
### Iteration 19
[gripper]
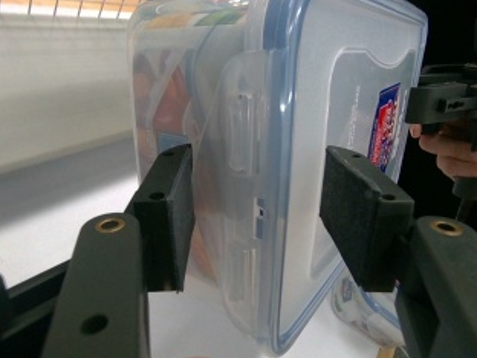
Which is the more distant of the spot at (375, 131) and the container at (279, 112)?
the spot at (375, 131)
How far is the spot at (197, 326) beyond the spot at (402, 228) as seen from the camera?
~16.9 cm
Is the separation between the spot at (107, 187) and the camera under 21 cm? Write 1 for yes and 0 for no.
0
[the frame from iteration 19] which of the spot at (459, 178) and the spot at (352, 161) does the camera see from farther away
the spot at (459, 178)

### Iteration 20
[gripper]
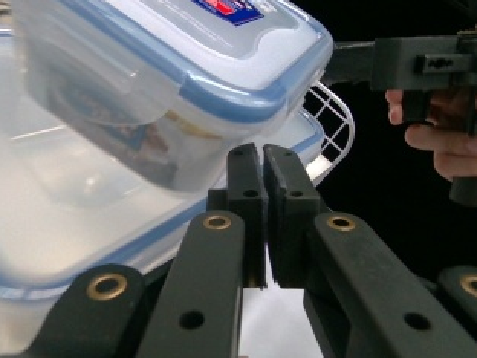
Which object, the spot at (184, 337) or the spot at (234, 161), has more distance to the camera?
the spot at (234, 161)
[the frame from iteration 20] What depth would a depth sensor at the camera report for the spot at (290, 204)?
~8.0 cm
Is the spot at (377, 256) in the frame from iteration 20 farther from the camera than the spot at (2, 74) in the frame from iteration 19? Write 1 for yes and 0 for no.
0
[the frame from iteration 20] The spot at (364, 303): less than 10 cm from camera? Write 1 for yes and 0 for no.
1
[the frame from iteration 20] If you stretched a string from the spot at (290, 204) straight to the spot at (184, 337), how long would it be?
~4.2 cm
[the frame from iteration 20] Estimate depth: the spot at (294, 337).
~41.6 cm
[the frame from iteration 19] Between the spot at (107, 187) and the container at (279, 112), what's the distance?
~21.8 cm
